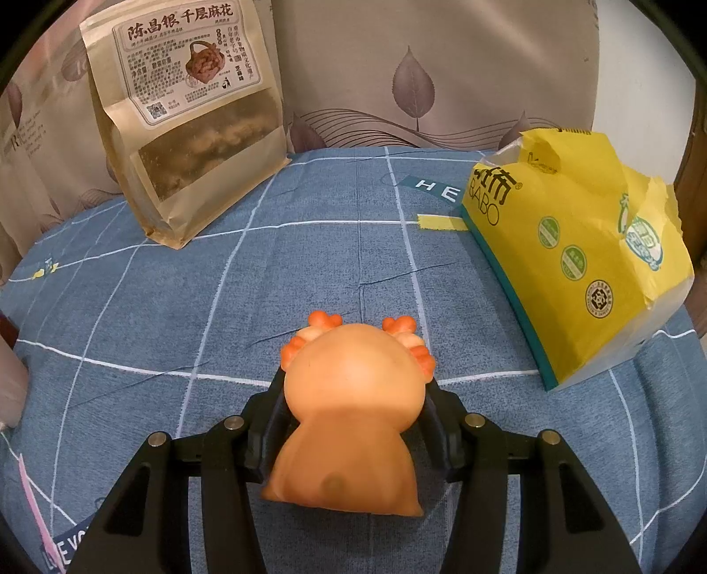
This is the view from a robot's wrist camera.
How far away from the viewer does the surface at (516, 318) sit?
From where the picture was taken, the surface at (516, 318) is about 138 mm away.
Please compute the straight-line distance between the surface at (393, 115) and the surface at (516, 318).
The real-world distance between the surface at (393, 115) and the surface at (516, 318) is approximately 277 mm.
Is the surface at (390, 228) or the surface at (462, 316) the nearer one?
Between the surface at (462, 316) and the surface at (390, 228), the nearer to the camera turns out to be the surface at (462, 316).
